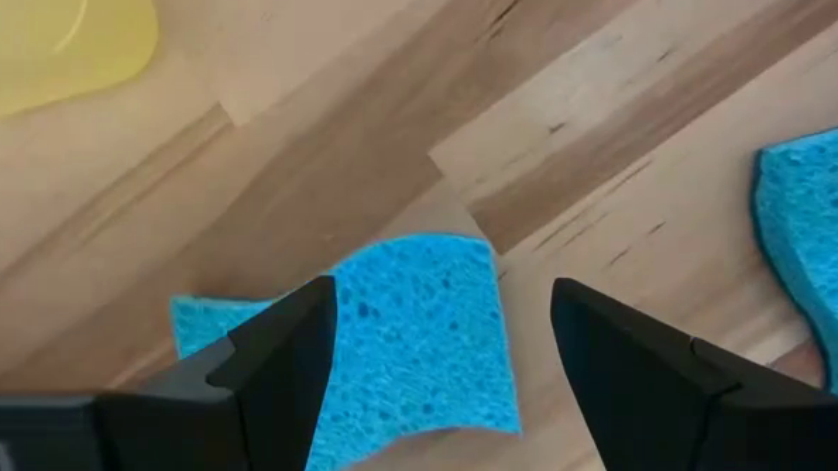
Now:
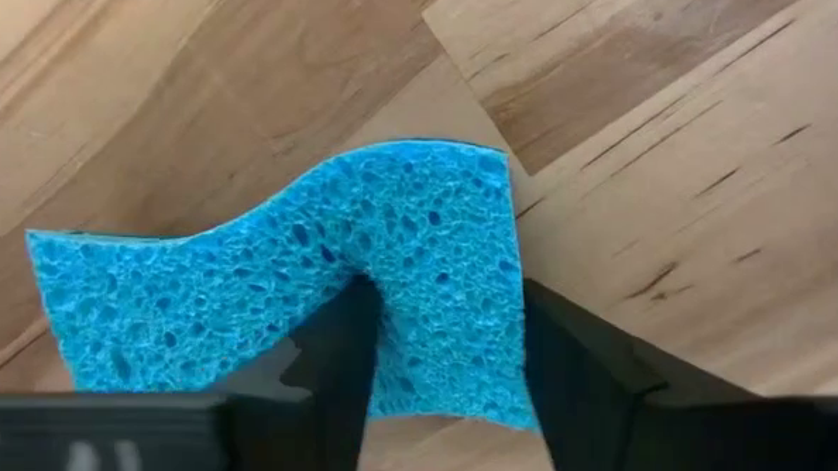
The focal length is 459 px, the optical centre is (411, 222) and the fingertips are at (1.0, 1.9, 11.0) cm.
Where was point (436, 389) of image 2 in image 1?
[450, 408]
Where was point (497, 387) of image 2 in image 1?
[493, 401]
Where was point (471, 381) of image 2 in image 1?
[475, 399]
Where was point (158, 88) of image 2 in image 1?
[241, 197]
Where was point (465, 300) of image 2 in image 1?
[469, 341]
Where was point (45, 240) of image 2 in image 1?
[182, 304]
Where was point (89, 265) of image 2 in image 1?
[207, 320]
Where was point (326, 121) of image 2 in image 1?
[362, 220]
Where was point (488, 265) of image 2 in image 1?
[483, 315]
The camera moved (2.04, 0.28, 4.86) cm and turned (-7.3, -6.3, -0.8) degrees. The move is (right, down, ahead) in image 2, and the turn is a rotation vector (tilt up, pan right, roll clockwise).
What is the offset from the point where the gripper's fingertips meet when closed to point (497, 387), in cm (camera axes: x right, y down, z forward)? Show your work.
Same point in image 1: (493, 401)
Lens distortion: small
Without the rotation = (493, 401) rotated by (7.3, 6.3, 0.8) degrees = (540, 341)
Parallax in y = 341 - 387 = -46 px
Pixels from centre = 341 - 222 = 119 px
Depth = (focal length * move down - pixels from centre * move ahead) / parallax = (459 * 0.28 - 119 * 4.86) / (-46) = (128.52 - 578.34) / (-46) = -449.82 / (-46) = 9.8 cm
Right of the camera = (x - centre x) * depth / focal length = (497 - 411) * 9.8 / 459 = 1.8 cm
Down from the camera = (y - centre y) * depth / focal length = (387 - 222) * 9.8 / 459 = 3.5 cm
Offset = (right, down, depth) - fingertips = (1.8, 3.5, 9.8) - (1.0, 1.9, 11.0) = (0.8, 1.6, -1.2) cm
Between the fingers? maybe
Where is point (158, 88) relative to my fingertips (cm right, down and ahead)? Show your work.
Same point in image 1: (241, 197)
Lens distortion: small
Without the rotation = (241, 197) rotated by (7.3, 6.3, 0.8) degrees = (295, 137)
Parallax in x = 295 - 158 = 137 px
Pixels from centre = 295 - 411 = -116 px
Depth = (focal length * move right - pixels from centre * move ahead) / parallax = (459 * 2.04 - (-116) * 4.86) / 137 = (936.36 - (-563.76)) / 137 = 1500.12 / 137 = 10.9 cm
Right of the camera = (x - centre x) * depth / focal length = (158 - 411) * 10.9 / 459 = -6.0 cm
Down from the camera = (y - centre y) * depth / focal length = (88 - 222) * 10.9 / 459 = -3.2 cm
Offset = (right, down, depth) - fingertips = (-6.0, -3.2, 10.9) - (1.0, 1.9, 11.0) = (-7.0, -5.1, -0.1) cm
Between the fingers? no
